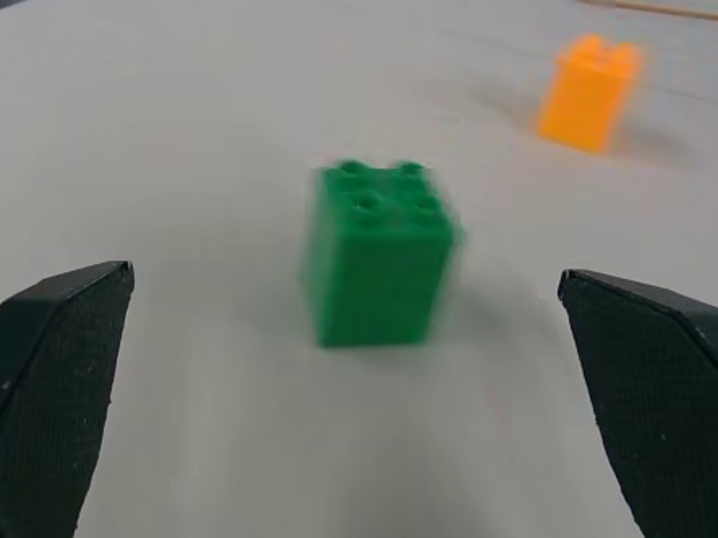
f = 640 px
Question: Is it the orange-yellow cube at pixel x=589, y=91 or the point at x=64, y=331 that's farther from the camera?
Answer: orange-yellow cube at pixel x=589, y=91

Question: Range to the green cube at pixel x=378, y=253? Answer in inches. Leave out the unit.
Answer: 5.9

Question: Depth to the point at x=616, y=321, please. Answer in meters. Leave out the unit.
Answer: 0.090

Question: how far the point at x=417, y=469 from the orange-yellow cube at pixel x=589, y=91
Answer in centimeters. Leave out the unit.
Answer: 19.2

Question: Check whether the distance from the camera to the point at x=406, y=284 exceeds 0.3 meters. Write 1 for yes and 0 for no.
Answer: 0

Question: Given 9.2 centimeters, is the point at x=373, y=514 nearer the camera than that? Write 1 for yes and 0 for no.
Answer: 0

